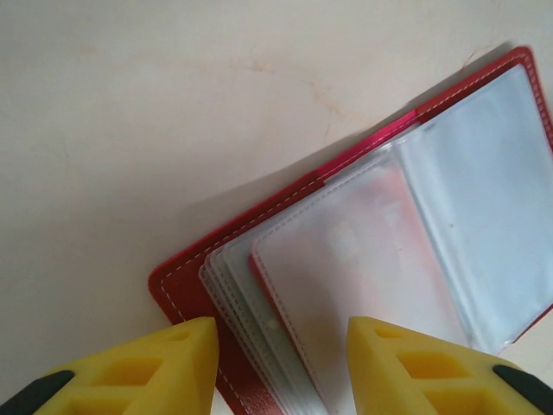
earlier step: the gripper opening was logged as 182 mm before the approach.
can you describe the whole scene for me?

a red card holder lies open on a pale, slightly marked surface, showing its clear plastic sleeves. two yellow gripper fingers with dark parts on them reach in from the bottom of the view.

Distance, the surface at [204, 272] to the card holder at [186, 290], in millimeters? Digits only.

7

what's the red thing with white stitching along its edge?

it's an open card holder with clear plastic sleeves inside.

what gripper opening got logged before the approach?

the gripper opening was logged as 182 mm.

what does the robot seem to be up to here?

handling cards in a sleeved holder

Checking: how far is the spot at [371, 251] from my camera right now, in millimeters? Digits only.

112

